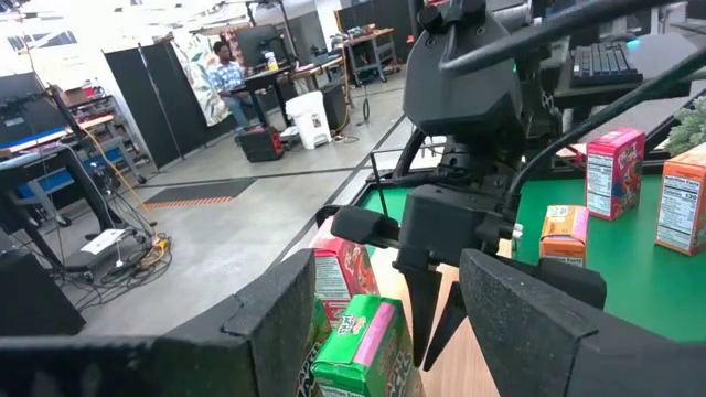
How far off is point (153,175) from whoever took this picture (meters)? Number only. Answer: 5.26
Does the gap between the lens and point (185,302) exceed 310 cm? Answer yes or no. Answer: No.
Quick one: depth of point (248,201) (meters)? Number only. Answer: 3.47
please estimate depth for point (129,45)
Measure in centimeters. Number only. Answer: 503
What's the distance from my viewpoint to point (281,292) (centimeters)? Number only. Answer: 8
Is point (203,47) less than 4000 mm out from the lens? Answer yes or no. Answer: No.
